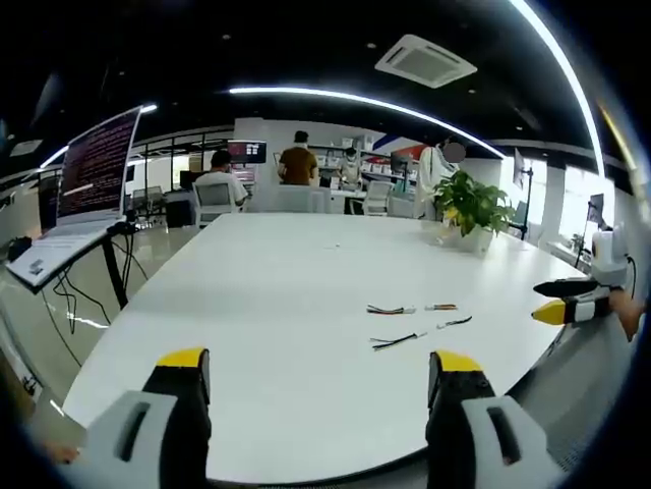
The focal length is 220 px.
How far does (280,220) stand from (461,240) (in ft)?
2.71

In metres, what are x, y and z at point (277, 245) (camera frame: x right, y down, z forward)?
(-0.141, -0.030, 0.666)

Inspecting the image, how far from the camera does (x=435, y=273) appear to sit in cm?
52.8

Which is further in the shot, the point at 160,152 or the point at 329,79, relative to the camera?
the point at 160,152

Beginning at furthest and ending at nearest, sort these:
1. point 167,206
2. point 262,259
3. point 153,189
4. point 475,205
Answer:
point 153,189
point 167,206
point 475,205
point 262,259

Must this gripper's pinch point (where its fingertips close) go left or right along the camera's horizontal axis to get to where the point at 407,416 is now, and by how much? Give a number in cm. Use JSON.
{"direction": "right", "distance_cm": 9.3}

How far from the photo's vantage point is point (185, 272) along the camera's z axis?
0.44 m

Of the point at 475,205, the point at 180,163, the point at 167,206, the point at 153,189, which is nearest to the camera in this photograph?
the point at 475,205

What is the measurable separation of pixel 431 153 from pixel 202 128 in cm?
587.2

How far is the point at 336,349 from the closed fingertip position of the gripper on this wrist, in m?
0.17

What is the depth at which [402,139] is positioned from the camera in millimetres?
5432

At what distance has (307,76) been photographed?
9.348ft

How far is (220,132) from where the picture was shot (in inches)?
188.04

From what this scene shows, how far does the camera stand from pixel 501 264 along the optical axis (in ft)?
2.10

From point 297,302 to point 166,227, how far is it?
16.225 ft

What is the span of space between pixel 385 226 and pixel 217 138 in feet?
19.14

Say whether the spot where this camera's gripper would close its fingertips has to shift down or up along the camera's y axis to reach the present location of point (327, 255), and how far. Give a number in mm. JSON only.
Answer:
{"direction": "up", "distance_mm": 48}

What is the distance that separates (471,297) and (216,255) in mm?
672

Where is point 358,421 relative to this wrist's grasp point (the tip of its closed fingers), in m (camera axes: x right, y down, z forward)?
(0.039, 0.117, 0.042)

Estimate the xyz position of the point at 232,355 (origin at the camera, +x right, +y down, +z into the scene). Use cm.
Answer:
(-11.6, 13.0, 23.9)

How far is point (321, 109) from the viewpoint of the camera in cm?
463.8

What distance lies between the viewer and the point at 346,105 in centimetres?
430.7

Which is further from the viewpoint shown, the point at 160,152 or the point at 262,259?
the point at 160,152

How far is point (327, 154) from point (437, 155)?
4.38m

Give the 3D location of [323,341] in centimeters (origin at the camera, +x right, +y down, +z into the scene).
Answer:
(0.3, 12.2, 28.3)

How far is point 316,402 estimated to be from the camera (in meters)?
0.19

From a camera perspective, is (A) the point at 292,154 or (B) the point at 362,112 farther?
(B) the point at 362,112
